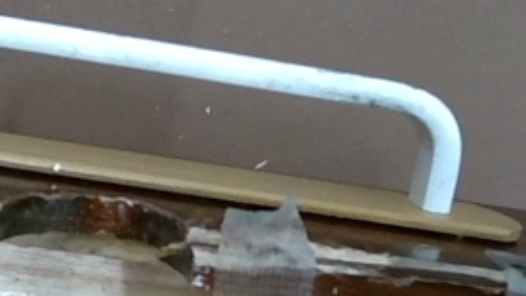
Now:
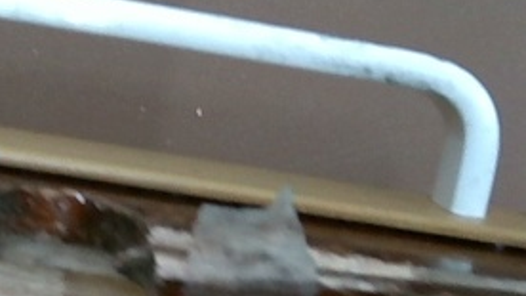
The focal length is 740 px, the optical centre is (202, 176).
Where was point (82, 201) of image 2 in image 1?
[132, 205]
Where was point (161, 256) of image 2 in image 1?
[196, 249]
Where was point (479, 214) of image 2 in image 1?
[444, 211]
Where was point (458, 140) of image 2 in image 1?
[428, 151]
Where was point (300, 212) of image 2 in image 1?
[302, 212]
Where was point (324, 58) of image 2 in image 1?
[321, 87]
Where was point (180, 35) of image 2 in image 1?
[205, 70]
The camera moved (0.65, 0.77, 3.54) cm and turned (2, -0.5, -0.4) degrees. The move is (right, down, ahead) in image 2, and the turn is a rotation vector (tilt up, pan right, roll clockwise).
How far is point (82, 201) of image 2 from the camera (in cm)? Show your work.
In image 1: (132, 205)
Lens distortion: small
Corrected for the turn = (132, 205) rotated by (-2, 0.5, 0.4) degrees = (138, 230)
Disparity in x = 138 - 82 = 56 px
Pixels from centre = 138 - 202 = -64 px
Depth = (focal length · move right - pixels from centre · move ahead) / disparity = (740 · 0.65 - (-64) · 3.54) / 56 = (481 - (-226.56)) / 56 = 707.56 / 56 = 12.6 cm
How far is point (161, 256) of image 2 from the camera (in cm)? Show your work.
In image 1: (196, 249)
Lens distortion: small
Corrected for the turn = (196, 249) rotated by (-2, 0.5, 0.4) degrees = (202, 275)
Disparity in x = 202 - 161 = 41 px
Pixels from centre = 202 - 202 = 0 px
Depth = (focal length · move right - pixels from centre · move ahead) / disparity = (740 · 0.65 - 0 · 3.54) / 41 = (481 - 0) / 41 = 481 / 41 = 11.7 cm
